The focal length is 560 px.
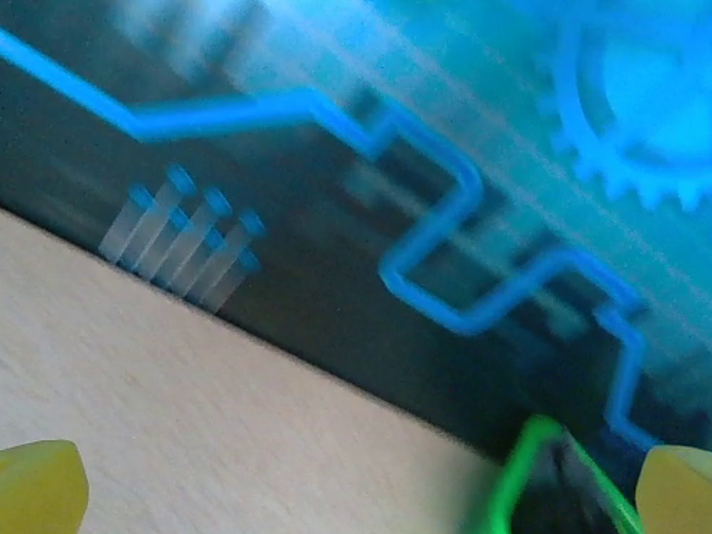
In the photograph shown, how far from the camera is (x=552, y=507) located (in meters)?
0.583

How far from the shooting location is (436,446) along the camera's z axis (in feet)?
2.269

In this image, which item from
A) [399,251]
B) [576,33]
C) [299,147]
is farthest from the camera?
[399,251]

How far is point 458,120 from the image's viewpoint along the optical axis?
461 mm

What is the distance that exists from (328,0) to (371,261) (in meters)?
0.241

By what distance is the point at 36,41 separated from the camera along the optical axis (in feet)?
1.391

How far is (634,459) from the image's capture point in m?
0.756

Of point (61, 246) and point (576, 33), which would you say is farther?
point (61, 246)

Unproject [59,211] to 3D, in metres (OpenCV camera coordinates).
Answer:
(-0.275, -0.052, 0.518)

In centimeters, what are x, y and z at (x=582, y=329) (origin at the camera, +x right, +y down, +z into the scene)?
(24.5, 6.8, 60.7)

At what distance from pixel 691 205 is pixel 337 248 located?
326 mm

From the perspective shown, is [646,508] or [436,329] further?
[436,329]

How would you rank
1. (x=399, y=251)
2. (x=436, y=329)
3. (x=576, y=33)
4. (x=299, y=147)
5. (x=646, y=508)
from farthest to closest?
(x=436, y=329) > (x=399, y=251) > (x=299, y=147) > (x=576, y=33) > (x=646, y=508)

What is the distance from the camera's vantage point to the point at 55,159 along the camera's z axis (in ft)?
1.593

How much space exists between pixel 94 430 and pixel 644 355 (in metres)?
0.565

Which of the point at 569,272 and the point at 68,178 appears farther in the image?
the point at 569,272

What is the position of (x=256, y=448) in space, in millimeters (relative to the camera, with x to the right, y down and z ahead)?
(-93, 169, 523)

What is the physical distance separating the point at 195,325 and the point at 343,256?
0.548ft

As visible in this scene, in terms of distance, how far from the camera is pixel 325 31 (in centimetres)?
41.8

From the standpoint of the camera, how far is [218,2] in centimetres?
40.6

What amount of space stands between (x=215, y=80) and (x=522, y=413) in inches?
20.55

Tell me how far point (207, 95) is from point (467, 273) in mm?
293

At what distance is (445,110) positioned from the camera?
0.456m
